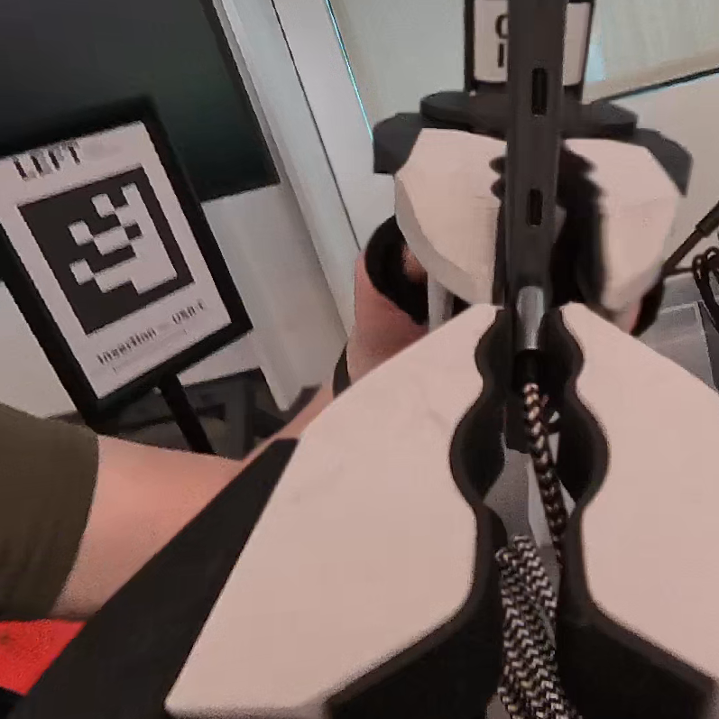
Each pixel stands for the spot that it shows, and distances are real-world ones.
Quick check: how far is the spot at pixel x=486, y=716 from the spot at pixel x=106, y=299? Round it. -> around 27 inches
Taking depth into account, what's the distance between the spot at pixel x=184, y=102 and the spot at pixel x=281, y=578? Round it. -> around 59 inches
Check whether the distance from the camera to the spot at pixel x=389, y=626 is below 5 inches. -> yes
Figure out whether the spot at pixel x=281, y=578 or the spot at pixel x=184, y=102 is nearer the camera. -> the spot at pixel x=281, y=578
